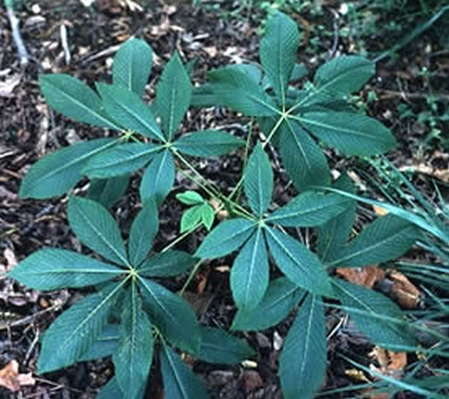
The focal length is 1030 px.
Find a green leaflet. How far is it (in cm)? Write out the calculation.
Location: (62, 270)
Edge pixels: (9, 272), (123, 270)
Size in pixels = sqrt((123 - 9)**2 + (272 - 270)**2) = 114 px
Real size ~ 12.0 cm
Distance = focal length * real size / size in pixels = 1030 * 12.0 / 114 = 108.4 cm
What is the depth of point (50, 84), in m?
1.175
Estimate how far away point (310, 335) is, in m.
1.099
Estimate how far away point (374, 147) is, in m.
1.123
